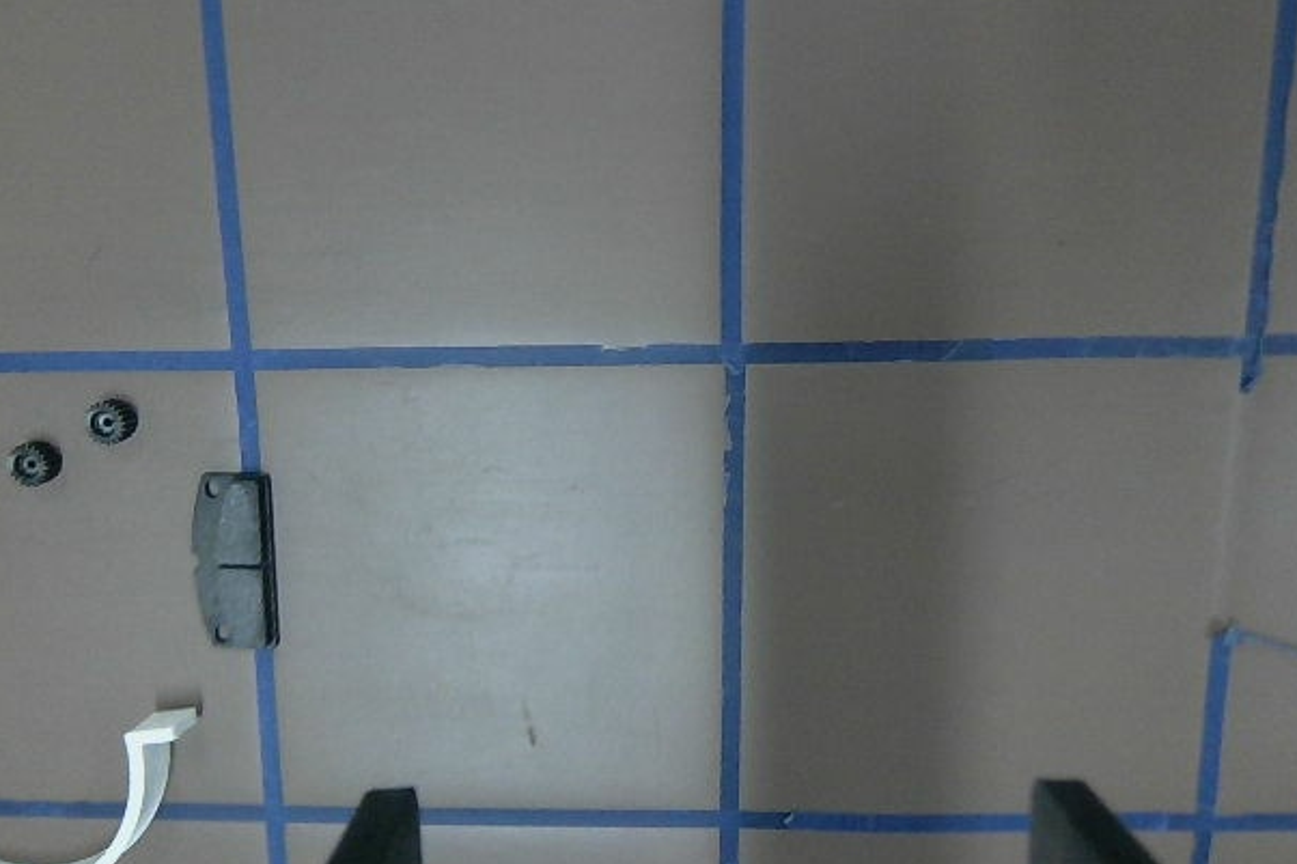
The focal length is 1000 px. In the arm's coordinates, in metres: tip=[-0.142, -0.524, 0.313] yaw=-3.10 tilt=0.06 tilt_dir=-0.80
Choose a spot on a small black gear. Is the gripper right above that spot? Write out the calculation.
Small black gear: pixel (110, 421)
Spot straight below the gripper: (697, 516)
Error right in the image: about -0.282 m
Error up in the image: about 0.053 m
Image right, in the arm's axes = (cos(yaw), sin(yaw)) = (cos(-3.10), sin(-3.10)) = (-0.999, -0.042)
Image up, in the arm's axes = (-sin(yaw), cos(yaw)) = (0.042, -0.999)
Move = error right * image right + error up * image up = -0.282 * (-0.999, -0.042) + 0.053 * (0.042, -0.999) = (0.284, -0.041) m
New position = tip + move = (-0.142, -0.524) + (0.284, -0.041) = (0.142, -0.565) m
Distance to move = sqrt(0.284^2 + (-0.041)^2) = 0.287 m
Lined up (within 0.02 m)? 0.287 >= 0.02, so no
